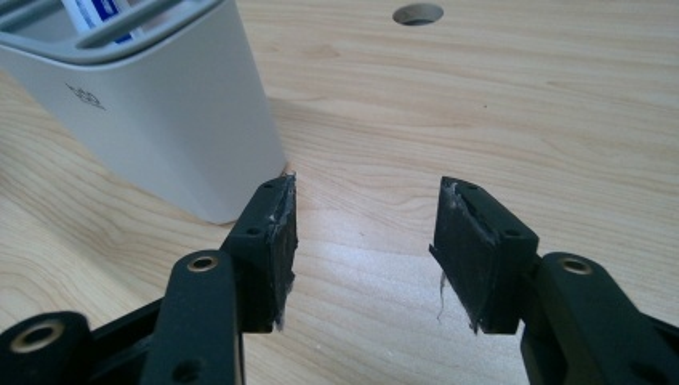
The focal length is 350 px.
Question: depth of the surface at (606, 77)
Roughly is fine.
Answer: Around 25 cm.

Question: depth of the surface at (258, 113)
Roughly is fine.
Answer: Around 19 cm.

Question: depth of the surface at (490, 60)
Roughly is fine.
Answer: Around 28 cm.

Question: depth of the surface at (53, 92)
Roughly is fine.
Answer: Around 17 cm.

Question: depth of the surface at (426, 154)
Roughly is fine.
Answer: Around 23 cm.

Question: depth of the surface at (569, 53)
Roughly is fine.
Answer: Around 27 cm.

